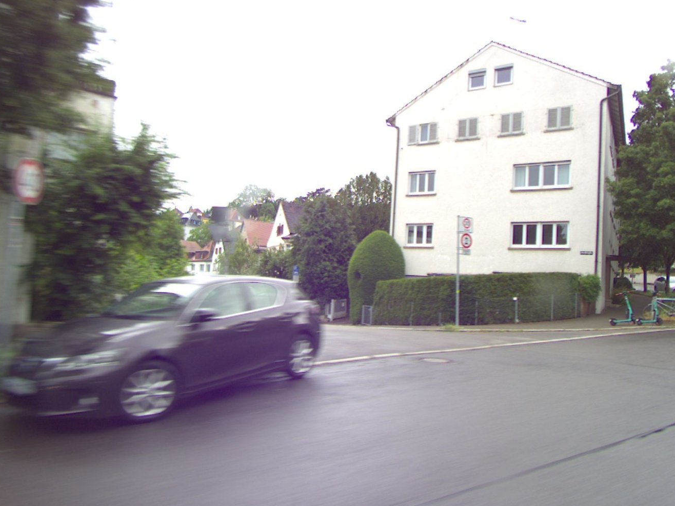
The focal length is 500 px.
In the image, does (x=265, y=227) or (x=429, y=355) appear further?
(x=265, y=227)

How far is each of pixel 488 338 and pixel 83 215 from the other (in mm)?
9276

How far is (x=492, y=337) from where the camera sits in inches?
470

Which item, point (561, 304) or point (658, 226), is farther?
point (658, 226)

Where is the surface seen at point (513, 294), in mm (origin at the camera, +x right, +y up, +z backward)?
(7174, -1618, -21065)

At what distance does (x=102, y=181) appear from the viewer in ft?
33.0

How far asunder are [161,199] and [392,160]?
20.9 metres

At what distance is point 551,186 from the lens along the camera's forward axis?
86.3ft

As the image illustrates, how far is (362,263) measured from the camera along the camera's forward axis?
2844 cm

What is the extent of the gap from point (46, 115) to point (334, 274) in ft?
91.5

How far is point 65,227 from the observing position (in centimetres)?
1080

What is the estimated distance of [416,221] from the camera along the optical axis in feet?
97.9

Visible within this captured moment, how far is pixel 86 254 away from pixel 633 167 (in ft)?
76.1

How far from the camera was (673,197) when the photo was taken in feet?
79.8

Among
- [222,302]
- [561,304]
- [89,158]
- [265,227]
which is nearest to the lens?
[222,302]

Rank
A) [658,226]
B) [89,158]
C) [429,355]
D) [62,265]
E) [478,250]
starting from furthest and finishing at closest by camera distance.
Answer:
[478,250] > [658,226] > [89,158] > [62,265] > [429,355]

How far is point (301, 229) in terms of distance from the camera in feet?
116

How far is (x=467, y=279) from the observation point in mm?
21737

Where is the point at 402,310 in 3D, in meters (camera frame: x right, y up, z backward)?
(3.02, -2.59, -23.67)

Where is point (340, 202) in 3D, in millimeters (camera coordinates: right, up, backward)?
(214, 4097, -43270)

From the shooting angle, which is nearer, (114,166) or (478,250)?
(114,166)

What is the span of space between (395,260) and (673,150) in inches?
536

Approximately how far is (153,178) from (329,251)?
2423 centimetres
